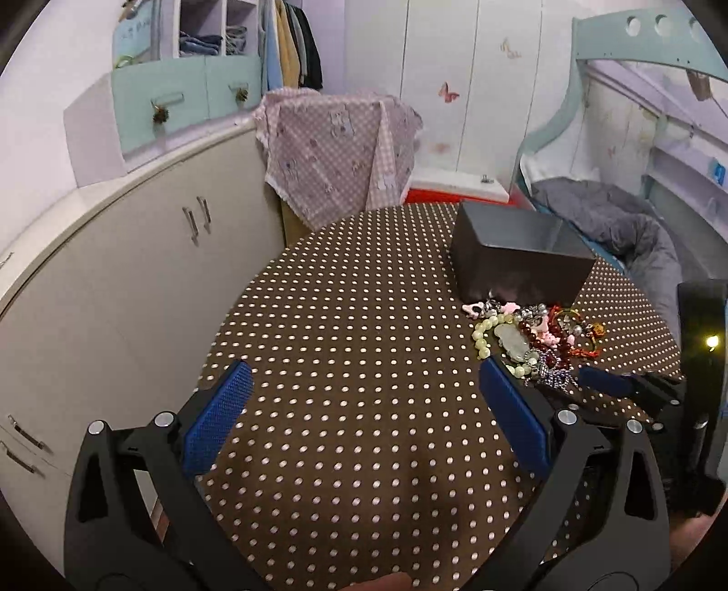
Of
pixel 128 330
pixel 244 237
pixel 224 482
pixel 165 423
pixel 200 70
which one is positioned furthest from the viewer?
pixel 244 237

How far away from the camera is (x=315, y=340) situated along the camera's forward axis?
22.0cm

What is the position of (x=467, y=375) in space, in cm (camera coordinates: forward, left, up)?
(19.6, -7.8, -7.2)

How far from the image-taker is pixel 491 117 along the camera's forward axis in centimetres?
133.2

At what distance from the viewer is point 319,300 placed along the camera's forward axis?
0.26m

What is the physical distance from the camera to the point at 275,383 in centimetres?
18.6

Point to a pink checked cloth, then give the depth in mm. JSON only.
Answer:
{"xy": [341, 145], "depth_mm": 927}

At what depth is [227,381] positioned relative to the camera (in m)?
0.09

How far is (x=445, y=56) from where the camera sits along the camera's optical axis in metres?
1.15

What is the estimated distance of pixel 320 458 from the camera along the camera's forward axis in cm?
14.5

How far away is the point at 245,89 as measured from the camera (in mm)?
809

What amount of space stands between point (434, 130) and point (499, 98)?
0.46 meters

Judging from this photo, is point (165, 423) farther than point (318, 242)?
No

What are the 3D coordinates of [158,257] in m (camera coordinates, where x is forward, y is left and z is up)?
(0.546, 0.501, 0.056)

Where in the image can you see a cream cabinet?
[113, 272]

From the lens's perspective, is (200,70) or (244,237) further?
(244,237)

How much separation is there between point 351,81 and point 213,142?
1.06 m

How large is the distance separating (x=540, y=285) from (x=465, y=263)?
0.265 feet

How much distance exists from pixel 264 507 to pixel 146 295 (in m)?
0.62
